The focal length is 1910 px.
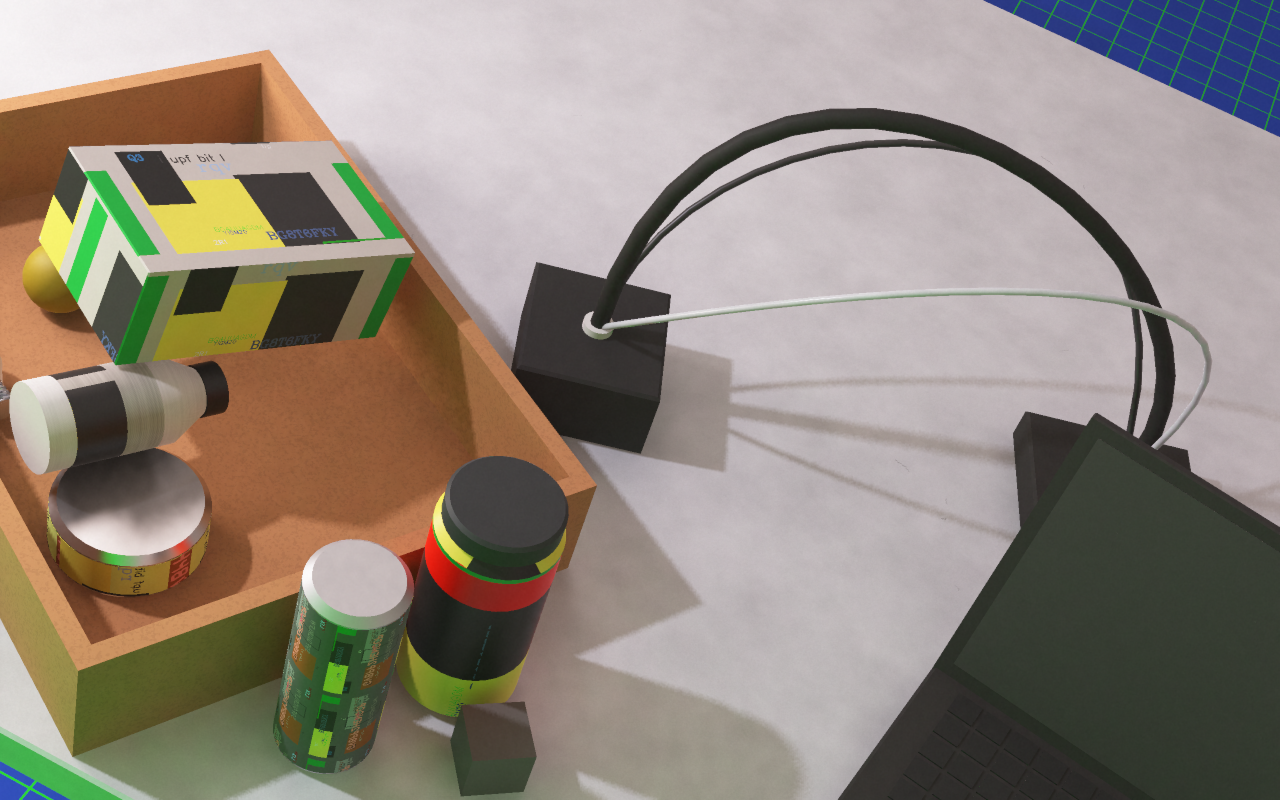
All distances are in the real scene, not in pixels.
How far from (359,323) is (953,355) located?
1.436ft

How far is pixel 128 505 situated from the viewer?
1017 mm

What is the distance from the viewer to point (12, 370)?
1.106 meters

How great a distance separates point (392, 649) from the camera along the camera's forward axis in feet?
3.009

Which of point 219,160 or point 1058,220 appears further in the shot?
point 1058,220

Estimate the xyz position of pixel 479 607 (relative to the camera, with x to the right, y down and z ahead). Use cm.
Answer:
(-8.0, 10.3, 94.8)

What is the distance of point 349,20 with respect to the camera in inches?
55.74

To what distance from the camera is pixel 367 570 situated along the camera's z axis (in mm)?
906

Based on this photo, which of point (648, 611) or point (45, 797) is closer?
point (648, 611)

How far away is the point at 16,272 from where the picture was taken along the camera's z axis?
1.159 m

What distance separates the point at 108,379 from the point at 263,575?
0.450 ft

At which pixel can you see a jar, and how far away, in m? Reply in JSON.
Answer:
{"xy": [482, 583], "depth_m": 0.935}

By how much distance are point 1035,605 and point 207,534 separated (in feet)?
1.507

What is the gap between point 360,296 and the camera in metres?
1.091

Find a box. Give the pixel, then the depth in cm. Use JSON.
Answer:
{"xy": [221, 247], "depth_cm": 101.6}

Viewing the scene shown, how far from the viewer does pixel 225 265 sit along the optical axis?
1006 mm

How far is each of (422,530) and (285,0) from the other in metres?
0.565

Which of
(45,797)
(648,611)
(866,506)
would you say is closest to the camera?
(648,611)

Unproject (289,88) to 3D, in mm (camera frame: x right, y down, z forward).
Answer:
(-225, -200, 1227)
